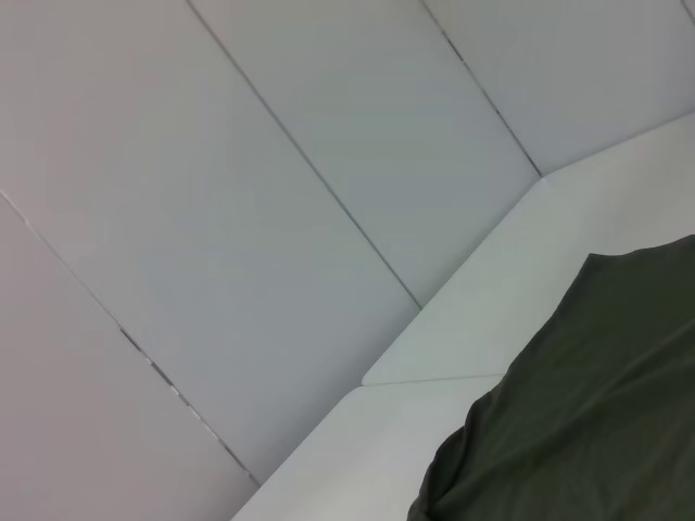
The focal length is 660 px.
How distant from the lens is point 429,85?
1229 millimetres

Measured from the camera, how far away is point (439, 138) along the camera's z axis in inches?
48.44

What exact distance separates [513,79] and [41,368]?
0.913 meters

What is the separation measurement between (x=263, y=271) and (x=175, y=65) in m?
0.347

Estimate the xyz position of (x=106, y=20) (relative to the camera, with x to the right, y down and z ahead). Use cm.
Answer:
(-36.4, -36.0, 98.2)

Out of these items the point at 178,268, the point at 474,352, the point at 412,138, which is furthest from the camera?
the point at 412,138

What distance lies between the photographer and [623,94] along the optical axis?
1.090 m

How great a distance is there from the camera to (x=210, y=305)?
1.023m

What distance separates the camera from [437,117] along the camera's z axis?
48.47 inches

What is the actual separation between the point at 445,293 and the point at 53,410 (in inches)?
24.84

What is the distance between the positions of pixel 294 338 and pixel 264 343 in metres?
0.053

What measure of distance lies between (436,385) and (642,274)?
285 millimetres

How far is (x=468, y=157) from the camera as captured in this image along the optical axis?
1.256m

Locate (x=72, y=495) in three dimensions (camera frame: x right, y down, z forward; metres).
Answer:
(-0.385, 0.318, 0.909)

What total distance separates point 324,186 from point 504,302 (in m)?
0.380

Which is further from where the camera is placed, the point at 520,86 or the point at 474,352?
the point at 520,86

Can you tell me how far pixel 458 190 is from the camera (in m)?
1.242

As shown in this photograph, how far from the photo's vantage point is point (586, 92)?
44.47 inches

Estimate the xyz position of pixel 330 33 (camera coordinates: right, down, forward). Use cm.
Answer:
(-3.9, -39.9, 114.4)

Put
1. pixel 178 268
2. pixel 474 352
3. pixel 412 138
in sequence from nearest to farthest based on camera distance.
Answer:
pixel 474 352, pixel 178 268, pixel 412 138

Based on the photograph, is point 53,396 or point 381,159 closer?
point 53,396

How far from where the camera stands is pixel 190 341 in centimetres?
100.6

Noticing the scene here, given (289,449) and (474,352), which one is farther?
(289,449)
